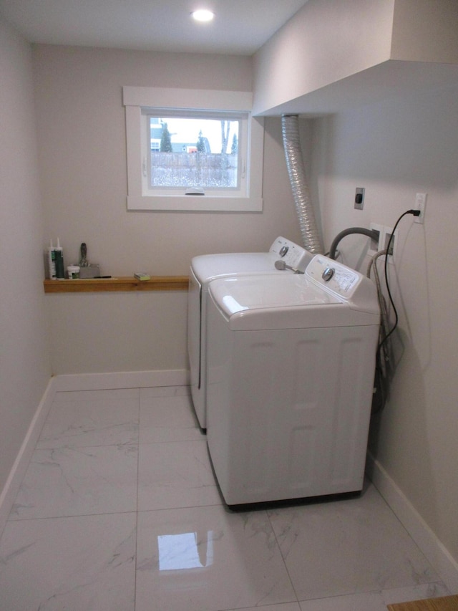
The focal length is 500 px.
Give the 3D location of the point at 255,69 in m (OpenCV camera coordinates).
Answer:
(0.16, -1.43, 3.02)

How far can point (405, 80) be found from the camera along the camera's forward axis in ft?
5.57

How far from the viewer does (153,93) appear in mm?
2990

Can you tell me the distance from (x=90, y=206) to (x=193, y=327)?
102cm

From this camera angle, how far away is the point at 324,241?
3.04 meters

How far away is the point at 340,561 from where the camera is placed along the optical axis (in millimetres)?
1929

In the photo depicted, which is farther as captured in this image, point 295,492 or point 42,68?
point 42,68

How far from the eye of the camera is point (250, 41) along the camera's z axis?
106 inches

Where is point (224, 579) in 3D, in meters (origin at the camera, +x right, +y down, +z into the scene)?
(-0.02, 1.00, 1.83)

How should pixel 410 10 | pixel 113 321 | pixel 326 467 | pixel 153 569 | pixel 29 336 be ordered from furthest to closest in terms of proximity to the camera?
1. pixel 113 321
2. pixel 29 336
3. pixel 326 467
4. pixel 153 569
5. pixel 410 10

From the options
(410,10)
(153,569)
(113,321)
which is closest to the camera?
(410,10)

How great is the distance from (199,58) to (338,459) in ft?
7.90

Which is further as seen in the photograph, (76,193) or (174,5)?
(76,193)

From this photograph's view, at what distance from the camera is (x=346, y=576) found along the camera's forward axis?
6.10ft

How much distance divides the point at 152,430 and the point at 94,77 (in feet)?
6.83

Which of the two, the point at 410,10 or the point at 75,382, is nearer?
the point at 410,10

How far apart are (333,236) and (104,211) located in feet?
4.63

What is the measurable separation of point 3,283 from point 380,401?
1.76 metres

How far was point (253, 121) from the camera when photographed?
3143 millimetres

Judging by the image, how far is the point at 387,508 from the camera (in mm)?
2234

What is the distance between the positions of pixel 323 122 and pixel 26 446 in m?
2.45

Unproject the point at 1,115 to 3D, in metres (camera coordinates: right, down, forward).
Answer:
(-1.02, -0.85, 2.23)

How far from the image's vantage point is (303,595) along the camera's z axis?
69.7 inches
